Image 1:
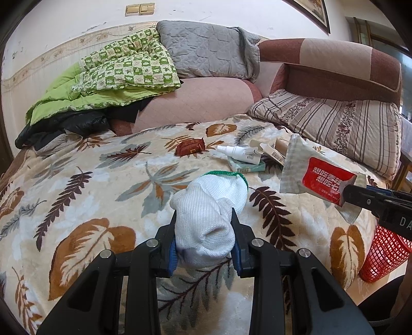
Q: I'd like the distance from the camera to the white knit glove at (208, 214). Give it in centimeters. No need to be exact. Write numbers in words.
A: Eight centimetres
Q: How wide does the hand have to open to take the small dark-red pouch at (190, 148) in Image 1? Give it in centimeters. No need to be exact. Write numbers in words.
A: Four centimetres
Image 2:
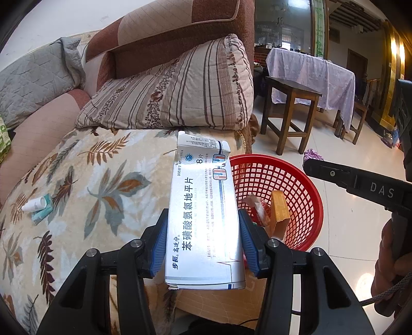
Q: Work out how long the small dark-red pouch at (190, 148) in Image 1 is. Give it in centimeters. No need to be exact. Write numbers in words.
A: Eight centimetres
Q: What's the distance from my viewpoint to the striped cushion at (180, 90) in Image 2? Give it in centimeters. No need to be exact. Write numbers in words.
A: Forty centimetres
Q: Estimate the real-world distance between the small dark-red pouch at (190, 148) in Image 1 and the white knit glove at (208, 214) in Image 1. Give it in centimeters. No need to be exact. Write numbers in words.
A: Thirty-one centimetres
